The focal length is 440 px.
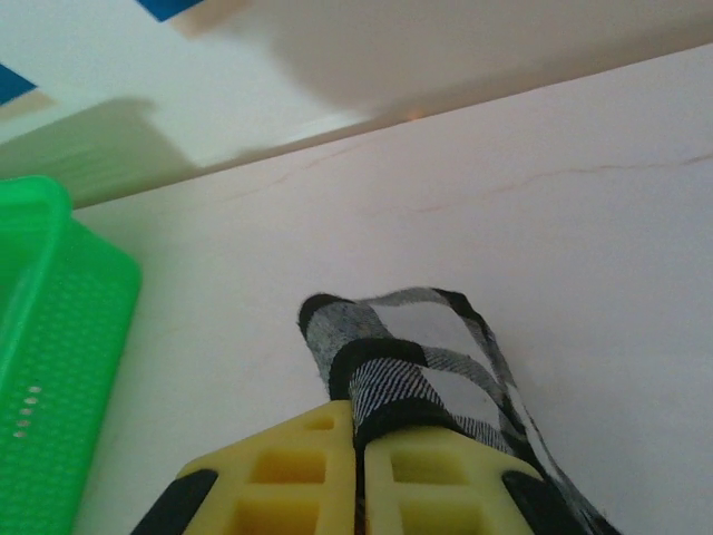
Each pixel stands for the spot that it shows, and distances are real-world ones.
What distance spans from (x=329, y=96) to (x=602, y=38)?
16.5 centimetres

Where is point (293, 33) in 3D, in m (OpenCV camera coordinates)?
(-0.035, -0.134, 0.250)

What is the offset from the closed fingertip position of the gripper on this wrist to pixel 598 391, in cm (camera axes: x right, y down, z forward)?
(11.4, 2.5, 11.1)

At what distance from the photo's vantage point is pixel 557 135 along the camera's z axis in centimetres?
25.3

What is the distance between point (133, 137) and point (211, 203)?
79 mm

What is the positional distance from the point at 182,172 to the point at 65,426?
0.227 m

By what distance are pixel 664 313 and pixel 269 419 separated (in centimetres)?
22.9

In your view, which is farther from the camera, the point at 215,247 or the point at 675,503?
the point at 215,247

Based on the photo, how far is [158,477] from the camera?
1.016 ft

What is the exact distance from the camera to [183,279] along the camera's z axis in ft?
1.189

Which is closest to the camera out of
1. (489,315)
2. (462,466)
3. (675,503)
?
(462,466)

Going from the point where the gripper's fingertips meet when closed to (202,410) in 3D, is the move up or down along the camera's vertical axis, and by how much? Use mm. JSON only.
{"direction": "down", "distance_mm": 68}

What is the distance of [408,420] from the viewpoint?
0.074 meters

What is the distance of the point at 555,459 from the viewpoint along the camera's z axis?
0.204 m

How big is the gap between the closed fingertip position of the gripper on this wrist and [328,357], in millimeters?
16

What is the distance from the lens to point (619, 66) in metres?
0.253

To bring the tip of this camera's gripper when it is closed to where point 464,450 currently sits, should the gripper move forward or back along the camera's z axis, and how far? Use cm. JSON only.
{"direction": "back", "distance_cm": 2.5}

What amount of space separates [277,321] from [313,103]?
6.06 inches

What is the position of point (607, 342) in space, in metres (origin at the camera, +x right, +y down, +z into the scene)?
(0.122, 0.036, 0.210)

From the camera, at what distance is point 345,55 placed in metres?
0.262

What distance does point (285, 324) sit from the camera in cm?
30.0

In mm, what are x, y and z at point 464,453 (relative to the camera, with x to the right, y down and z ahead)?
(17, 29, 69)

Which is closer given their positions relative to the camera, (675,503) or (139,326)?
(675,503)

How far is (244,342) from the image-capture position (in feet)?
1.024

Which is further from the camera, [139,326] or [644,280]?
[139,326]

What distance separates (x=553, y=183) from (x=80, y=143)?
36.7 centimetres

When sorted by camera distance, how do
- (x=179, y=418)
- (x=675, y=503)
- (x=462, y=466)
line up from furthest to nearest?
(x=179, y=418) > (x=675, y=503) > (x=462, y=466)
